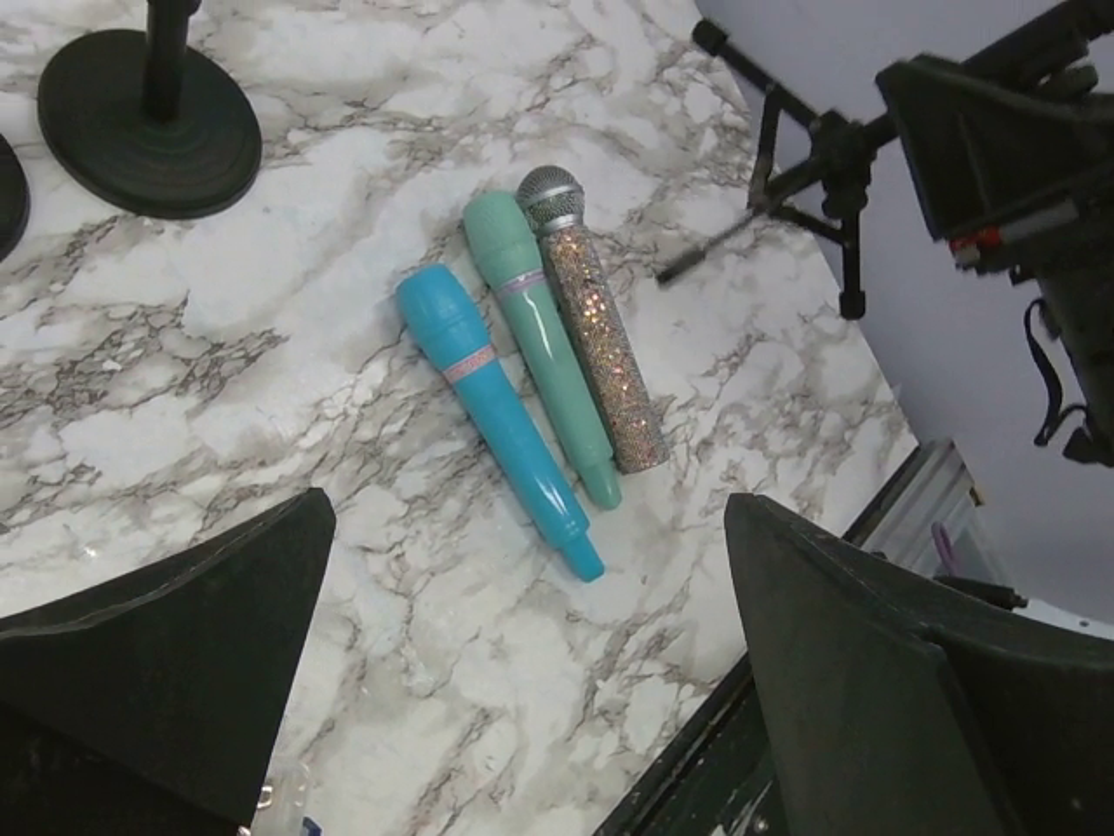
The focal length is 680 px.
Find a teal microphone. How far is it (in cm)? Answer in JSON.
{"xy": [496, 227], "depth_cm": 46.0}
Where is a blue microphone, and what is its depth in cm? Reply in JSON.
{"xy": [442, 317], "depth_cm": 42.1}
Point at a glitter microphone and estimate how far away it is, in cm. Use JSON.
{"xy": [550, 195], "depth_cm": 48.3}
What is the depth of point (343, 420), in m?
0.416
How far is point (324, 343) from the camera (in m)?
0.419
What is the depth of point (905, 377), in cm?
78.1
